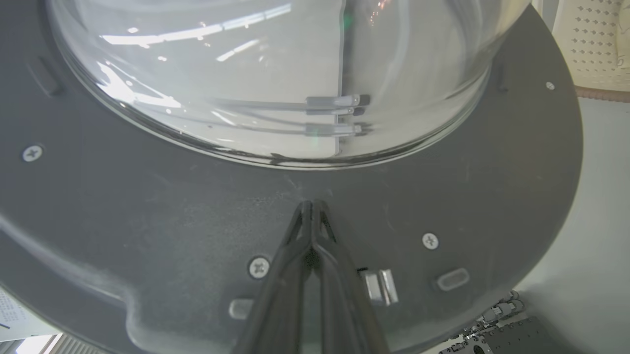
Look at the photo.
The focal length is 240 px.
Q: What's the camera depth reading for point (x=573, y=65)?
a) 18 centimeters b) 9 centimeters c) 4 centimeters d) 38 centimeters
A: d) 38 centimeters
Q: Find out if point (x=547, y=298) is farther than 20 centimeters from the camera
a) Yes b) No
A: a) Yes
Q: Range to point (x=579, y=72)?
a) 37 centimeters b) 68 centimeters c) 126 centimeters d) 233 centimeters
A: a) 37 centimeters
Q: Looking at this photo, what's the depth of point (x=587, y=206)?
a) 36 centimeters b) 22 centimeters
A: a) 36 centimeters
